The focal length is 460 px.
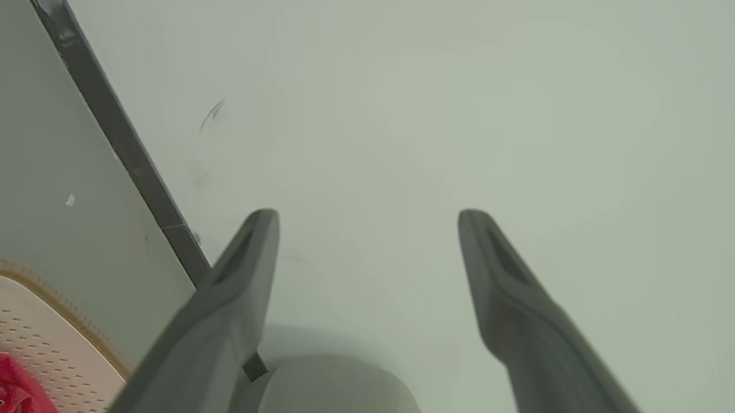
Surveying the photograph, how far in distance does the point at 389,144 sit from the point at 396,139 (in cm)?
1.3

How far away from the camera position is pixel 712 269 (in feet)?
2.143

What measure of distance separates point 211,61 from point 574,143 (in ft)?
1.575

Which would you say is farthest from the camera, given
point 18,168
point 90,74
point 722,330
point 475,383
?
point 475,383

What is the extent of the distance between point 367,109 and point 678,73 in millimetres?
375

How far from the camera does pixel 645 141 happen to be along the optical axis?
1.848ft

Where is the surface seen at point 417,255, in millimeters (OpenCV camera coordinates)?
(76, 75, 713)

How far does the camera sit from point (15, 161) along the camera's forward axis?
51.9 centimetres

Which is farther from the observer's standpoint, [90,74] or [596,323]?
[596,323]

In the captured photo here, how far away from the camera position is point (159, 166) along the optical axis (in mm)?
682

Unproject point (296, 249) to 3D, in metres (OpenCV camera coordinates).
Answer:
(-0.113, 0.067, 0.737)

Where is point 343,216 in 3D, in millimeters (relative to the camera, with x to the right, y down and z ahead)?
(-36, 14, 690)

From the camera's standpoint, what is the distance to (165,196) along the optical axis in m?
0.709

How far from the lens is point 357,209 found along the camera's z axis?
2.228ft

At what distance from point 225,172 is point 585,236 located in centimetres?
52.8

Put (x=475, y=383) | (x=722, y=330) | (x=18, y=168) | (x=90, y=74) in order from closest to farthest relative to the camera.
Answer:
(x=18, y=168) < (x=90, y=74) < (x=722, y=330) < (x=475, y=383)

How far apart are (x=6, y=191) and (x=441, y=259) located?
0.562 m

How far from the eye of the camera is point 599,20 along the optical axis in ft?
1.617

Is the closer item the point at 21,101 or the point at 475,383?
the point at 21,101

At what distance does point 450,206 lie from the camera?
0.655 meters

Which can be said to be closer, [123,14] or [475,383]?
[123,14]

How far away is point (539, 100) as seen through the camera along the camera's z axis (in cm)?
55.4

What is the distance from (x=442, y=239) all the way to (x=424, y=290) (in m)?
0.107
